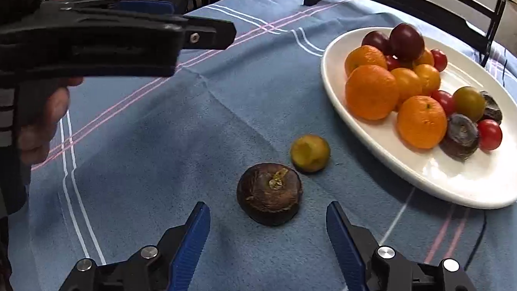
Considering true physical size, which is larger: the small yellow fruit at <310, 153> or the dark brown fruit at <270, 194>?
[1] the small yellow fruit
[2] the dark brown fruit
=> 2
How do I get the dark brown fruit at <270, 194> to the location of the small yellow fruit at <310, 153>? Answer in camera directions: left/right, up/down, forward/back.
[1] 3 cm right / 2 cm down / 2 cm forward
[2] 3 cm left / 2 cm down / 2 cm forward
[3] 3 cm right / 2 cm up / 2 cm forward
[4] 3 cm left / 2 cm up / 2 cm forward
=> 3
